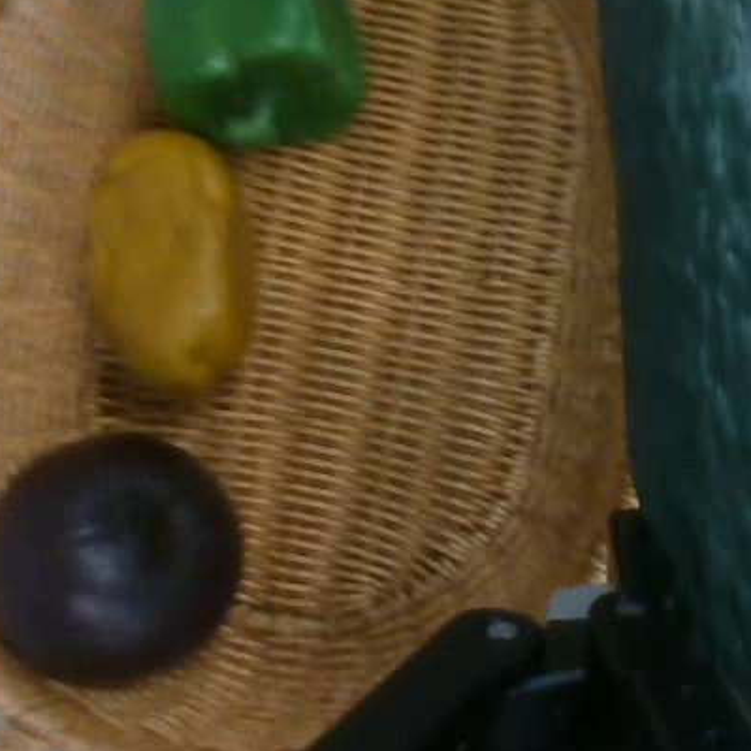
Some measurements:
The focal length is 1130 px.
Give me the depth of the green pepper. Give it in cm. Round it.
That's 38 centimetres.
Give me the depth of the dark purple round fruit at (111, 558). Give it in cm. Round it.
That's 36 centimetres.
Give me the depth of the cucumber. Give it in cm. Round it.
That's 14 centimetres.
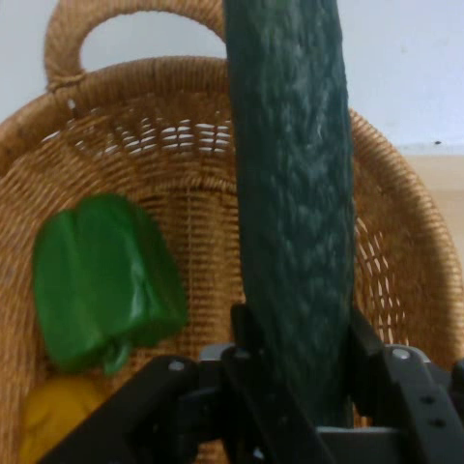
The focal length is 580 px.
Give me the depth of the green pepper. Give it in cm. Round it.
That's 28 centimetres.
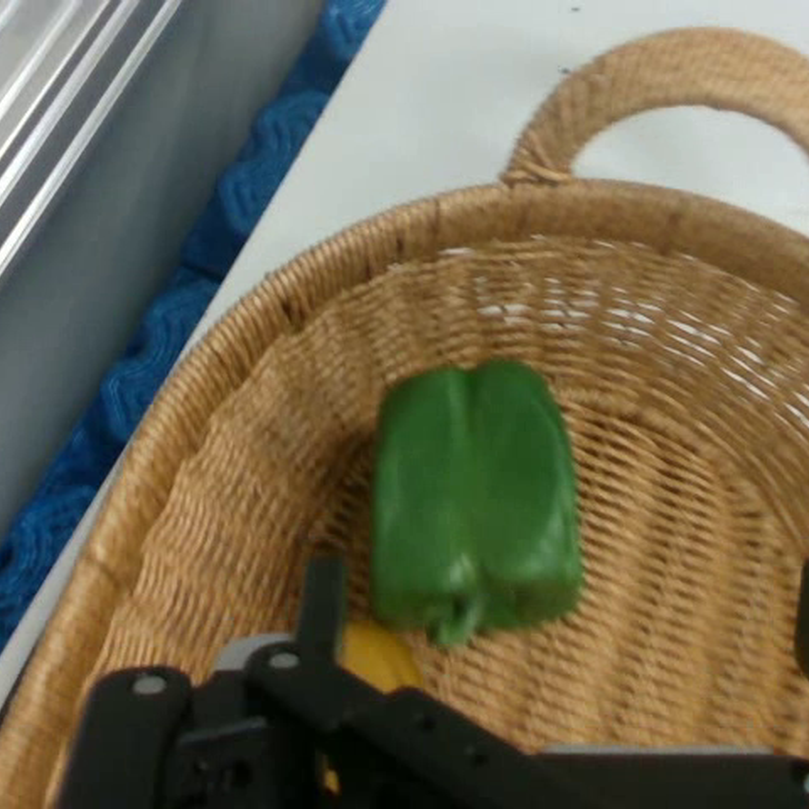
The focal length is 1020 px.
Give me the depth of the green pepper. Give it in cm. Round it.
That's 29 centimetres.
